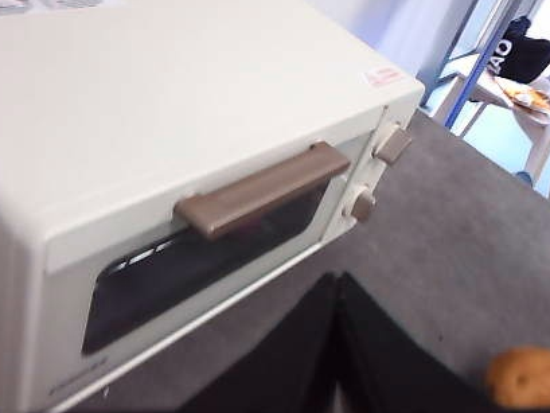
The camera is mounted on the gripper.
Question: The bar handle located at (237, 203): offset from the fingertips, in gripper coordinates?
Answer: 57 millimeters left / 69 millimeters down / 214 millimeters forward

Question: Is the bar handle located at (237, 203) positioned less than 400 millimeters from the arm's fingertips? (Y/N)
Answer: Y

